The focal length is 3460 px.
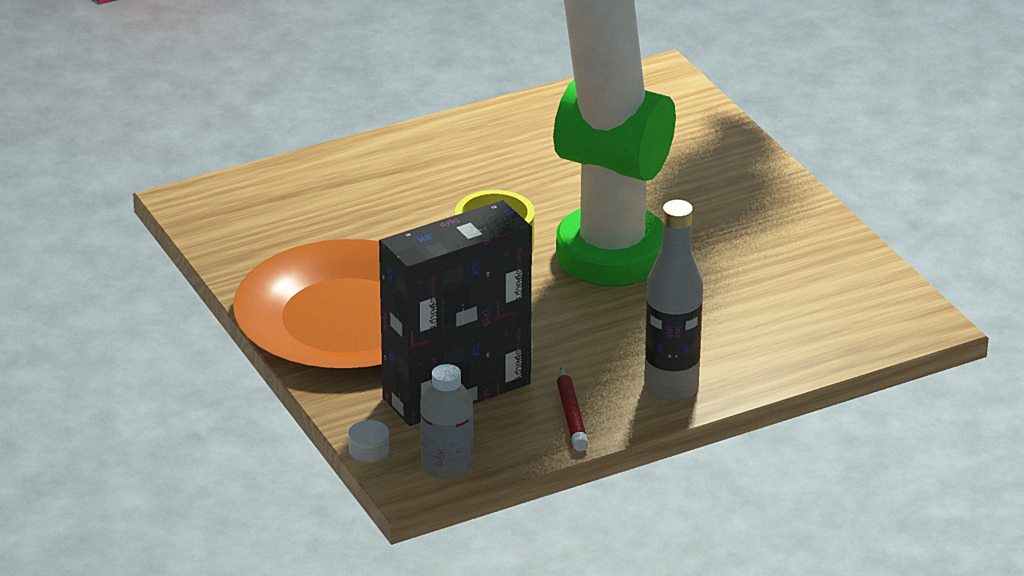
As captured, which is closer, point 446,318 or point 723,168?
point 446,318

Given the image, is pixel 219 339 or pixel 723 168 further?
pixel 219 339

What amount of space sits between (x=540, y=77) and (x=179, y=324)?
0.93m

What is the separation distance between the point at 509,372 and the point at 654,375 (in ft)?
0.52

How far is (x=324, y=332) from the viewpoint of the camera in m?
3.85

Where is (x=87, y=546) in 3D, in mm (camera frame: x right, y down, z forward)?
(-597, 364, 4869)

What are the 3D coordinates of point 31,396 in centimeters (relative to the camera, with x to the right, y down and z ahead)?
(-71.7, 16.2, 516.3)

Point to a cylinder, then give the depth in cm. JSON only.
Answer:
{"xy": [369, 441], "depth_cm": 365.2}

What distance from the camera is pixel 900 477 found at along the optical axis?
500.6 centimetres

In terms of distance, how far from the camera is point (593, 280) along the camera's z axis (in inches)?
154.72

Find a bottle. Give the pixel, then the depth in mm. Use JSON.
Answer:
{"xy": [674, 311], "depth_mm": 3686}

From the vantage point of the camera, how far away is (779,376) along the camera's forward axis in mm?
3791

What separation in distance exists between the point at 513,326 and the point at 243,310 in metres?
0.33

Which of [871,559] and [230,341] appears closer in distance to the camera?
[871,559]

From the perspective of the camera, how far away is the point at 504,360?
3.74m

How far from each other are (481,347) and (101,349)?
5.456 ft

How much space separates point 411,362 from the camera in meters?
3.67

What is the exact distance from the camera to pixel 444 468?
3629 millimetres

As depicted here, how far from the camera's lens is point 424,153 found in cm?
416.7
